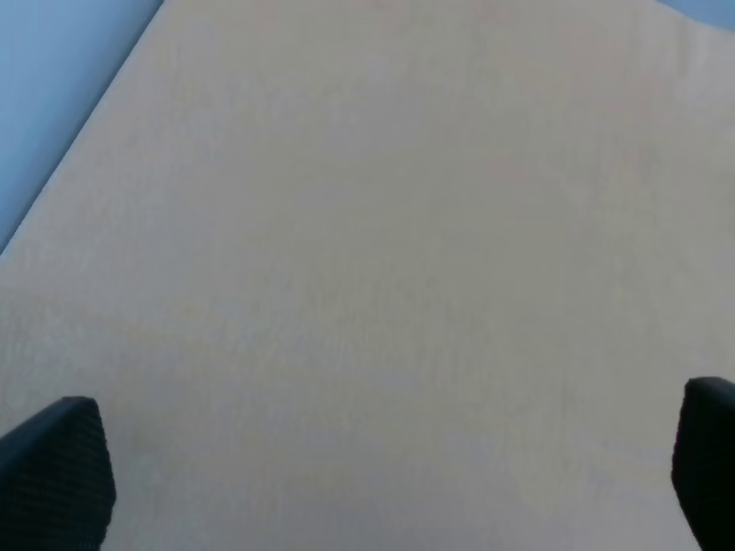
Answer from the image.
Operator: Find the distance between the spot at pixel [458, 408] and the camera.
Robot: 38.3 cm.
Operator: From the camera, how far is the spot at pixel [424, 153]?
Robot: 48.0 cm.
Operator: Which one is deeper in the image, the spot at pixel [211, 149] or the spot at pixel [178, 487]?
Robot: The spot at pixel [211, 149].
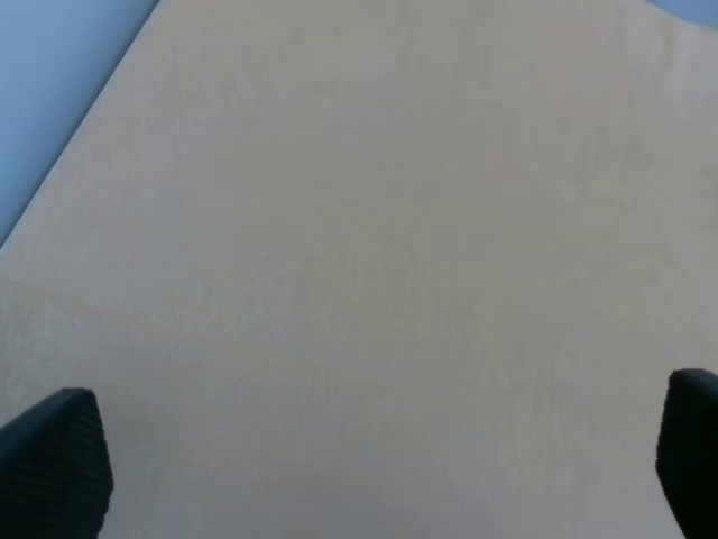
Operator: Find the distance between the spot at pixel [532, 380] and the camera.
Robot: 39.2 cm.
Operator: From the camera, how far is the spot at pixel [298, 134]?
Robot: 48.1 cm.
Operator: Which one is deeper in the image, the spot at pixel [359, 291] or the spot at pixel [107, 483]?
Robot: The spot at pixel [359, 291].
